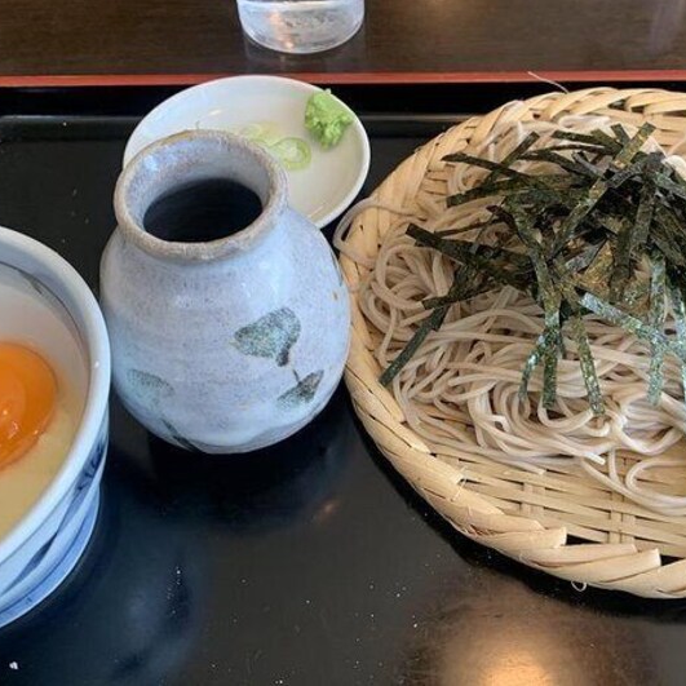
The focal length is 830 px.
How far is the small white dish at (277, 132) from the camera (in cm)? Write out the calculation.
Edges: (142, 118), (364, 185)
Real size ≈ 10.7 cm
Apparent size = √((364 − 142)² + (185 − 118)²) = 232 px
Distance = focal length × real size ÷ apparent size = 830 × 10.7 ÷ 232 = 38.3 cm
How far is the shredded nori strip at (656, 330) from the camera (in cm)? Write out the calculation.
Edges: (656, 258), (657, 402)
Real size ≈ 5.1 cm
Apparent size = √((657 − 656)² + (402 − 258)²) = 144 px
Distance = focal length × real size ÷ apparent size = 830 × 5.1 ÷ 144 = 29.4 cm
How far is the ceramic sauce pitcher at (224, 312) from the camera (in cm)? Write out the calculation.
Edges: (218, 130), (218, 455)
Real size ≈ 9.6 cm
Apparent size = 455 − 130 = 325 px
Distance = focal length × real size ÷ apparent size = 830 × 9.6 ÷ 325 = 24.5 cm
